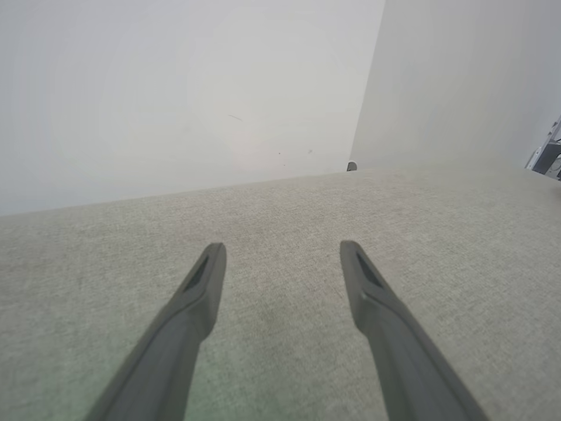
Operator: Does the point at <537, 213> appear closer to the camera than the point at <248, 45> in this picture?
1) Yes
2) No
Robot: 1
Operator: Would the point at <314, 321> be farther from the viewpoint than the point at <249, 367>?
1) Yes
2) No
Robot: 1
Operator: If I'm looking through this camera, how far away is the point at <31, 80>?
1) 51.7 centimetres
2) 29.7 centimetres
Robot: 2
Operator: Less than 20 centimetres between the lens and the point at <179, 68>?
1) No
2) Yes
Robot: 1
Operator: Guess how far the point at <54, 110> is from the lens.
1) 32.1 centimetres
2) 22.2 centimetres
Robot: 1
Operator: how far the point at <537, 213> from the point at <314, 321>
1) 55.6 centimetres
2) 27.4 centimetres
3) 13.5 centimetres
4) 6.7 centimetres
Robot: 2
